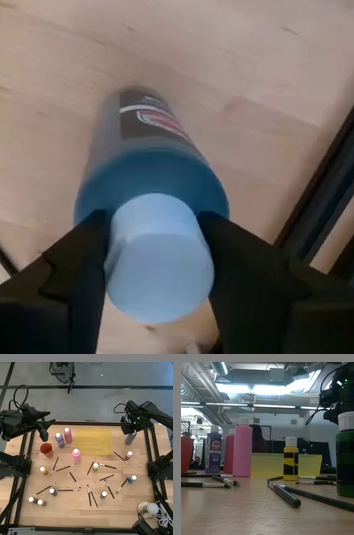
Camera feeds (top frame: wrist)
Query: For this image, determine the depth of the tall grey-blue bottle at (147, 179). Give it in centimeters. No need to be exact. Leave out the unit.
Result: 10
Query: depth of point (57, 20)
Give it in centimeters. No need to be exact. Leave out the unit.
Result: 21
Query: Relative to the camera, is point (145, 206) farther off than point (224, 92)?
Result: nope
Query: Measure how far the tall grey-blue bottle at (147, 179) and point (223, 171) are from each other. Give it in centimeters. No need to be exact. Leave out the unit.
Result: 16
Query: Please tell me the depth of point (32, 268) as seen from the camera. Give it in centimeters. No need to be exact. Leave out the unit.
Result: 7
Query: what is distance of point (223, 171) to the camera
Give it in centimeters. No need to be exact. Leave out the unit.
Result: 26
Query: Could you estimate how far point (19, 221) is from the camera in centimeters? No need to be exact. Leave out the unit.
Result: 25
Query: Compute the depth of point (17, 242) in camera coordinates. Give it in centimeters. No need to be exact. Leave out the unit.
Result: 26
